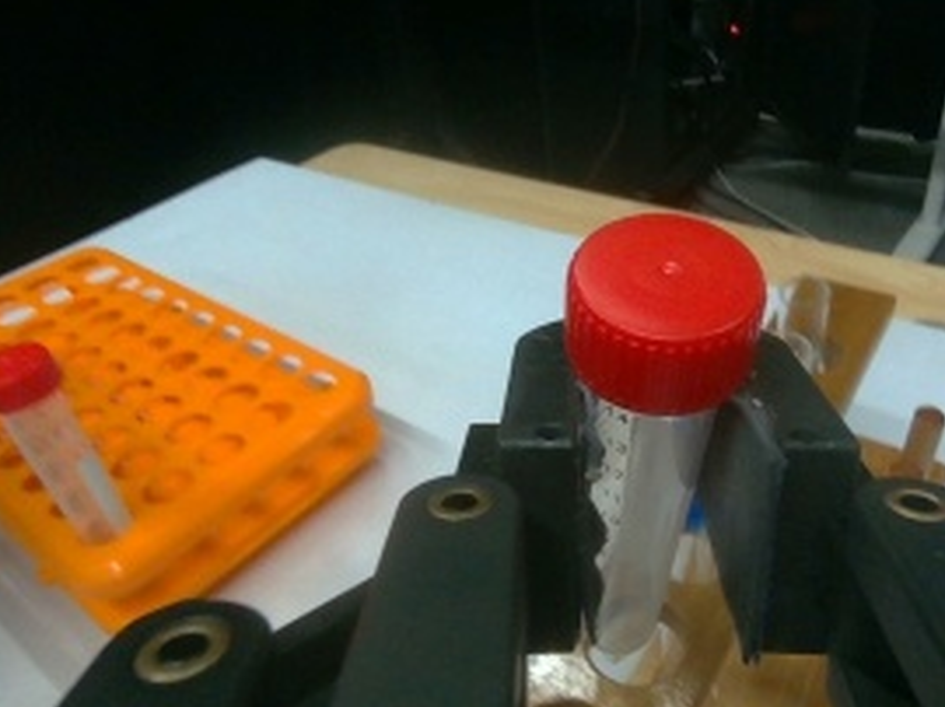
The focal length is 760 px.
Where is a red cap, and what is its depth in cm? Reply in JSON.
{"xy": [666, 285], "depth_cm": 6.7}
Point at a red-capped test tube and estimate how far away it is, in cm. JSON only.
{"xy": [15, 372], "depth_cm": 20.8}
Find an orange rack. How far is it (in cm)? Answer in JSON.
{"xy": [229, 418], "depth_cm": 30.0}
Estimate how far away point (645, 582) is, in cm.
10.5
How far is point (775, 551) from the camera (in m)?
0.075
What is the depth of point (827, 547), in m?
0.075
